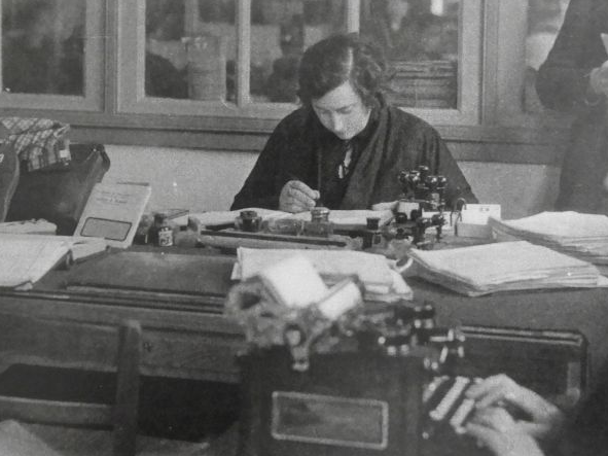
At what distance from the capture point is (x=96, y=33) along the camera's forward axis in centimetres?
293

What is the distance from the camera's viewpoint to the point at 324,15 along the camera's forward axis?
2.92 metres

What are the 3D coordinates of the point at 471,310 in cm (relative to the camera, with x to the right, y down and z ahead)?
(28, 13, 184)

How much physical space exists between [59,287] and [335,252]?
1.65 feet

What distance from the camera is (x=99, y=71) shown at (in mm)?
2909

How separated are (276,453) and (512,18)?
1657 mm

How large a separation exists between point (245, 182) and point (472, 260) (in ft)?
3.25

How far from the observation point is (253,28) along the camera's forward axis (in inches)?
115

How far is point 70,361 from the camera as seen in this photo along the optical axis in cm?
192

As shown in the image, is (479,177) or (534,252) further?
(479,177)

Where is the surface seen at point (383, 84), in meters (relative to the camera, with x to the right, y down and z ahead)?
(0.21, -0.38, 2.91)

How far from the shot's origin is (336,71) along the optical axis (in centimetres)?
287

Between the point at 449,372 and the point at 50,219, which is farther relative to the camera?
the point at 50,219

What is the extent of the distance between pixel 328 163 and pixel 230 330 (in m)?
1.17

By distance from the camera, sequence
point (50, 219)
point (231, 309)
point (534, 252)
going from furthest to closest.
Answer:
point (50, 219)
point (534, 252)
point (231, 309)

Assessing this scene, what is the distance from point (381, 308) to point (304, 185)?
56.2 inches

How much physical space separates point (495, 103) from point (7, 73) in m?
1.28

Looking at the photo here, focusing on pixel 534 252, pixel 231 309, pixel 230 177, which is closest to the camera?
pixel 231 309

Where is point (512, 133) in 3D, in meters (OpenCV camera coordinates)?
(0.52, -0.24, 2.78)

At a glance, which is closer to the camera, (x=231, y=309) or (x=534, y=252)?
(x=231, y=309)

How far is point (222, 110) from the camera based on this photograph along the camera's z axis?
9.46 ft

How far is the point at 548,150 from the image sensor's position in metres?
2.72

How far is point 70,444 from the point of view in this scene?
2.18 meters
